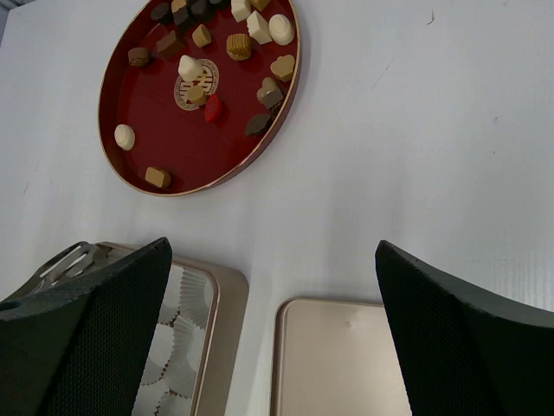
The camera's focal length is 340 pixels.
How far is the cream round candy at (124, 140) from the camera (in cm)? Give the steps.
Physical span ≈ 3.3 cm
Edges: (124, 125), (124, 149)
Apparent span = 149 - 125 = 24 px
Distance = focal length * physical span / apparent span = 340 * 3.3 / 24 = 46.8 cm
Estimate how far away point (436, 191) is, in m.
0.295
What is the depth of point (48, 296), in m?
0.085
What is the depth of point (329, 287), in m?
0.318
